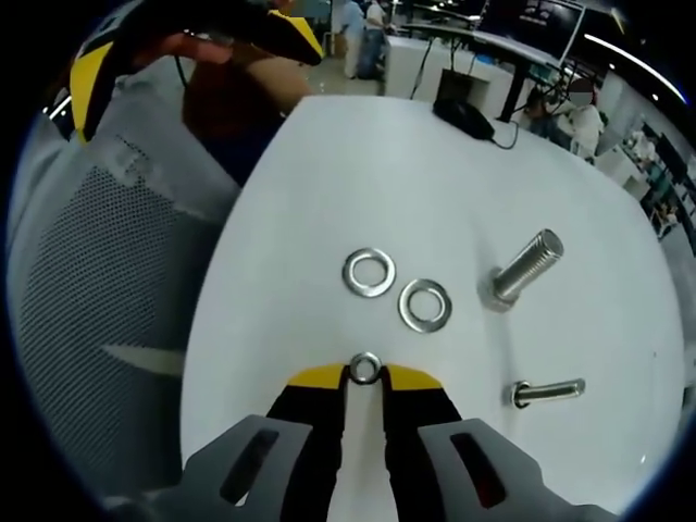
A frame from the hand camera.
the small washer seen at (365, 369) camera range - 0.125 metres
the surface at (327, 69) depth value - 3.238 metres
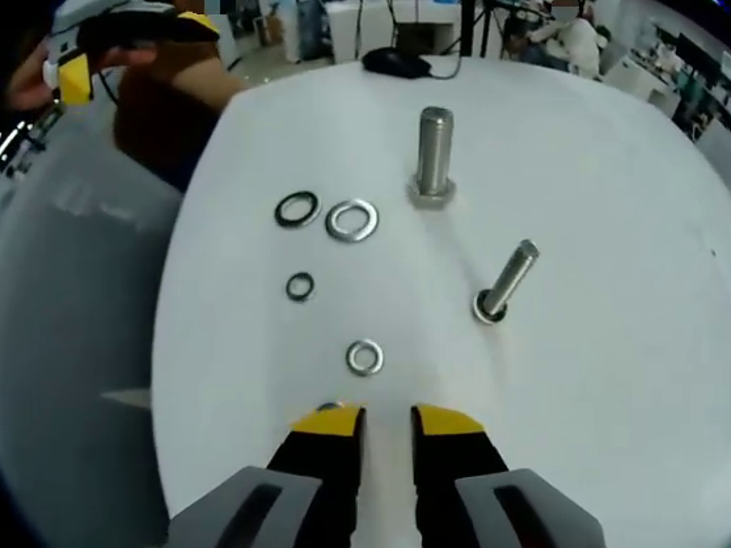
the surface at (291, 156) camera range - 0.236 metres
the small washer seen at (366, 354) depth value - 0.140 metres
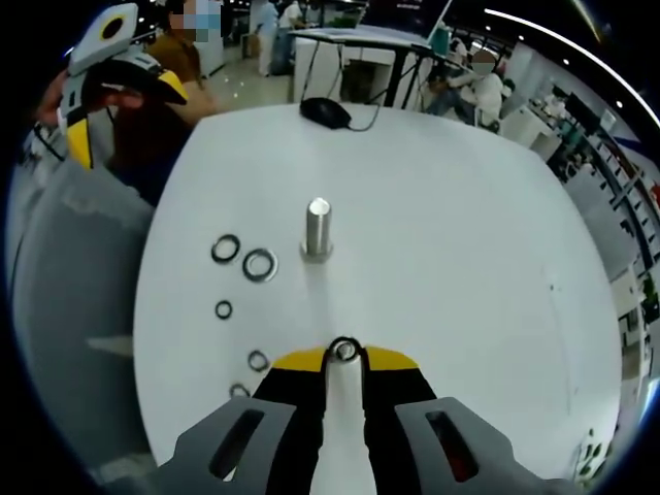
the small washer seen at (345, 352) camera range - 0.127 metres
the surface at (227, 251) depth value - 0.210 metres
